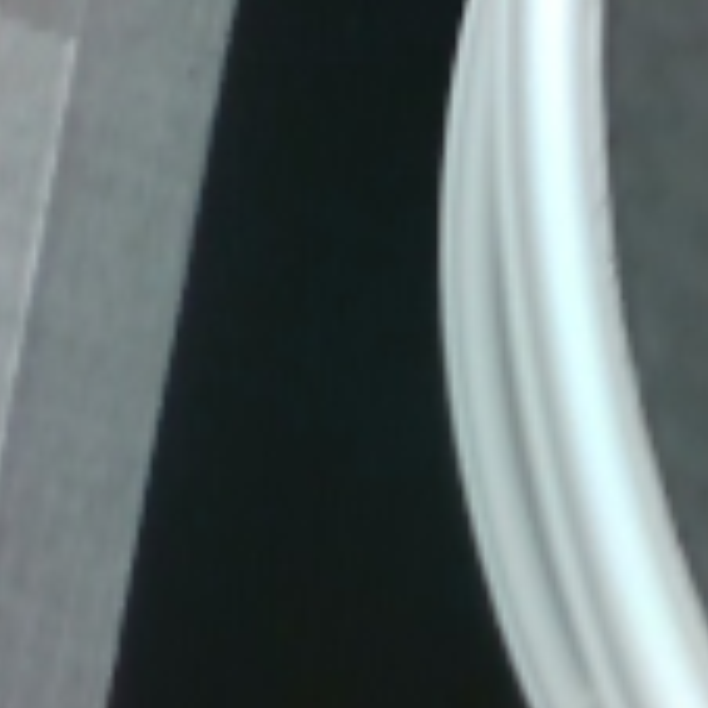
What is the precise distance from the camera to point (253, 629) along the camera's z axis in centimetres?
43.8

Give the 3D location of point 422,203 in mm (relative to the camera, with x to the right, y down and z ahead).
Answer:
(20, -29, 449)

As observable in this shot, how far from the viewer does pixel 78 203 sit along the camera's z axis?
45.0 centimetres

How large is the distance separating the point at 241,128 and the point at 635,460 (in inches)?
8.47

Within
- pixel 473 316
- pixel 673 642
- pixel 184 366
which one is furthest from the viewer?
pixel 184 366

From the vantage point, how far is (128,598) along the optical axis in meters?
0.44

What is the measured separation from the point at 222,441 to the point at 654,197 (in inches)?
7.75

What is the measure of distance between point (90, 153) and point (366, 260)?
3.25 inches

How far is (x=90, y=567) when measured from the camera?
440 millimetres

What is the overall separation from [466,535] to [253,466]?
0.06 m

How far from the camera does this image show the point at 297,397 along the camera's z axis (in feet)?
1.46

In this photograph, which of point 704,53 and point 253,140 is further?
point 253,140

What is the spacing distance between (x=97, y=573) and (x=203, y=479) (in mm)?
35

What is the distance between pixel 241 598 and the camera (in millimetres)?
439

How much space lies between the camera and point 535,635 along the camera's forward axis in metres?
0.41

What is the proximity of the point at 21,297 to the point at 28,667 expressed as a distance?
0.07 metres

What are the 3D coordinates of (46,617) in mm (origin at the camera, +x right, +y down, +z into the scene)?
(-86, 50, 439)

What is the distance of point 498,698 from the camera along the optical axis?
437mm

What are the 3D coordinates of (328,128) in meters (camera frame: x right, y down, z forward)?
(-0.007, -0.044, 0.451)

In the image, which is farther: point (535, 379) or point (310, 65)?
point (310, 65)

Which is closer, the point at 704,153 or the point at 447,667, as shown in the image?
the point at 704,153

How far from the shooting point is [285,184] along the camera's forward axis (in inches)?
17.72

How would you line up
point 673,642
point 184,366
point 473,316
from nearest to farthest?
point 673,642, point 473,316, point 184,366
